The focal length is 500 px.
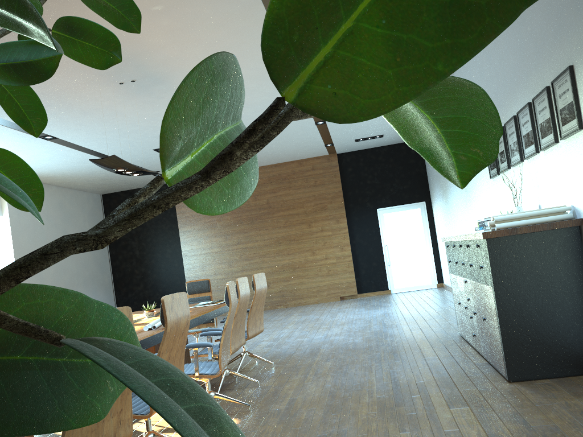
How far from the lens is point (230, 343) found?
492 cm

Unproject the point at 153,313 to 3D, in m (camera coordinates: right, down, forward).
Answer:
(-1.63, 0.85, 5.95)

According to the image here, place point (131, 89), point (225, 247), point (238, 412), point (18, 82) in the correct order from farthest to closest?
point (225, 247), point (131, 89), point (238, 412), point (18, 82)

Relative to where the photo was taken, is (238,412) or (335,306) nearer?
(238,412)

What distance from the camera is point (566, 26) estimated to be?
3744mm

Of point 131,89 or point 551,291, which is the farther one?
point 131,89

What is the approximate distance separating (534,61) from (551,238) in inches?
64.3

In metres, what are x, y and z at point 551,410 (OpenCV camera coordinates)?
(1.73, 1.12, 3.35)

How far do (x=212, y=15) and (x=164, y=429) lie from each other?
3.86 meters

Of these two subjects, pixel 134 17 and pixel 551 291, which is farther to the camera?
pixel 551 291

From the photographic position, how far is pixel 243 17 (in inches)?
200

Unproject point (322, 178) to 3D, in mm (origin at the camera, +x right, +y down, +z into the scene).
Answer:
(790, -1601, 12838)

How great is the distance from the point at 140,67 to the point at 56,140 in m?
3.19

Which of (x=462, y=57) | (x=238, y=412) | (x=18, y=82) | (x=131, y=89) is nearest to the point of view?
(x=462, y=57)

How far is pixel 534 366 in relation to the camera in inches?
159

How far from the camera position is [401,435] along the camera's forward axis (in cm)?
330

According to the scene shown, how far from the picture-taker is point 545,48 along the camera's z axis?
420cm

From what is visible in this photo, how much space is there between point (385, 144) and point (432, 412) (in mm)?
9714

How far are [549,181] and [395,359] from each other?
7.76 ft

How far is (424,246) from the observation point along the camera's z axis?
12.6 meters

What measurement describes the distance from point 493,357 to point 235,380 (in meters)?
2.67

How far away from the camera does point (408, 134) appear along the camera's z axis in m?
0.59

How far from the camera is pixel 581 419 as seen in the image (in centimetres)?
314
